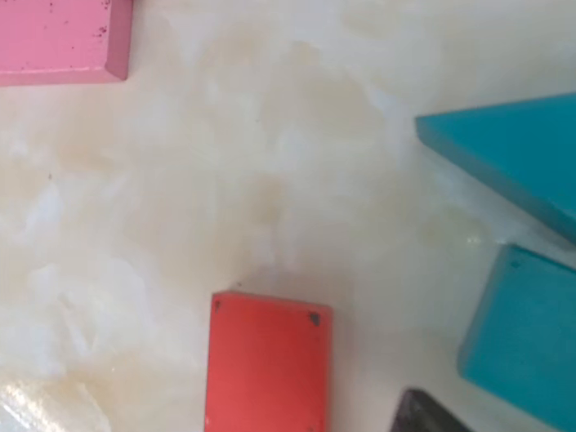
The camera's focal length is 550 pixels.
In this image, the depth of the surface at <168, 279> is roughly 17.0 centimeters.
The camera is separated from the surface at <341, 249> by 16.2 centimeters.
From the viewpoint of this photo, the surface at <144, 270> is 17.2 centimeters away.
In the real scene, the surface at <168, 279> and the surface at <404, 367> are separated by 6.6 centimeters, point to point.
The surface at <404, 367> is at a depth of 15.9 centimeters.
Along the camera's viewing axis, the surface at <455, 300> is 15.7 centimeters out.
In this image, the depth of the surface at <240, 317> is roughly 15.1 centimeters.
